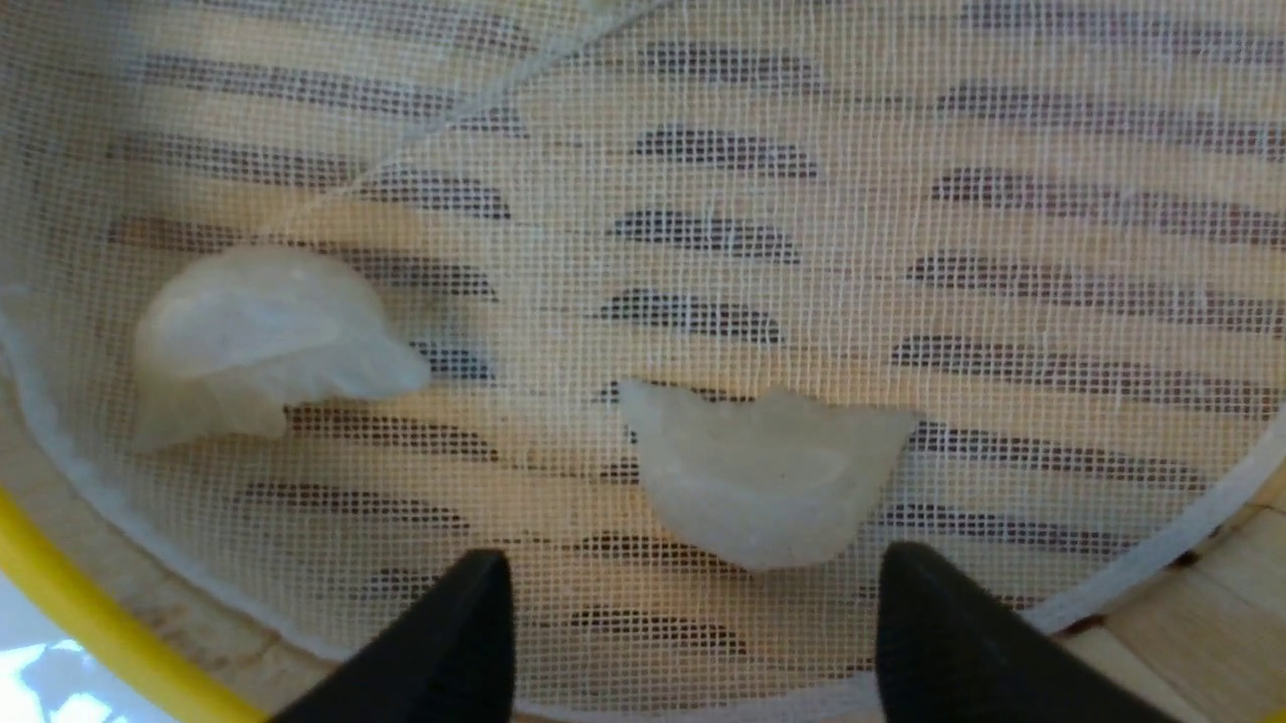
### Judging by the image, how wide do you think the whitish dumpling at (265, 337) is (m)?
around 0.039 metres

